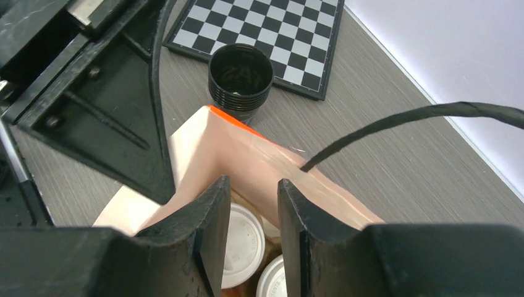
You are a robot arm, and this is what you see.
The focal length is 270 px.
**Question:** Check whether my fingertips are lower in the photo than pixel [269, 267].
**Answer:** nope

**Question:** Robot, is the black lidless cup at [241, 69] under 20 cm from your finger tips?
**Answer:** nope

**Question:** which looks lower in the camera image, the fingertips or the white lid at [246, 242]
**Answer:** the white lid at [246, 242]

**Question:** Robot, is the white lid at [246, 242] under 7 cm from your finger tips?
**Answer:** nope

